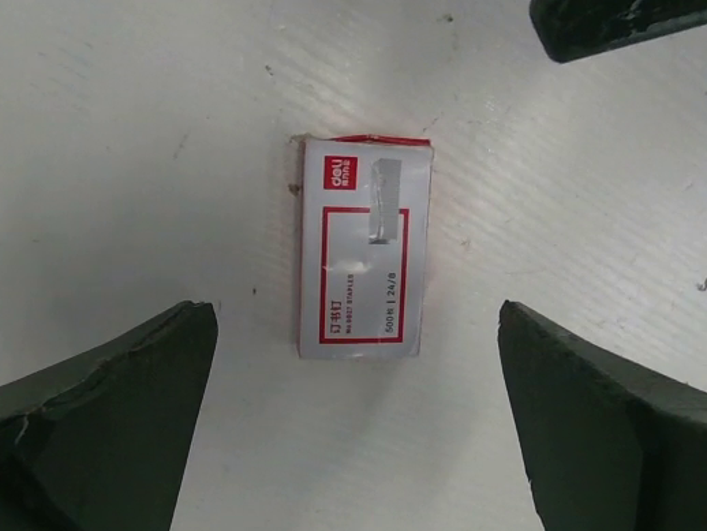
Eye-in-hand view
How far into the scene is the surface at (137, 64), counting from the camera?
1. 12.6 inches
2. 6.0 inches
2. 6.0 inches

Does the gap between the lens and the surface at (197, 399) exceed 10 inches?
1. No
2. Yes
1. No

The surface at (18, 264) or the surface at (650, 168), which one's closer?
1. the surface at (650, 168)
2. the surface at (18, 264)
2. the surface at (18, 264)

